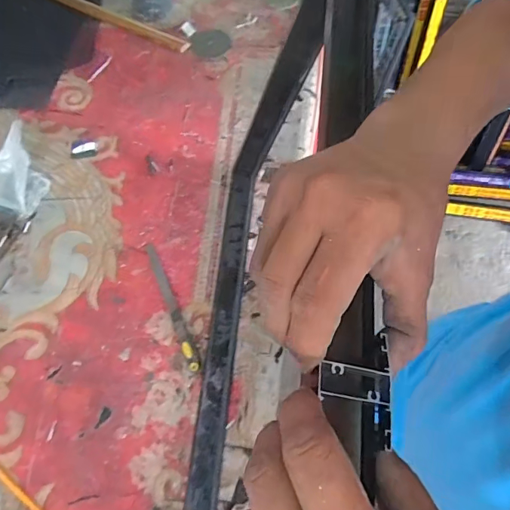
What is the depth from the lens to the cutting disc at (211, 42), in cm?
92.6
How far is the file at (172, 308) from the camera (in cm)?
66.9
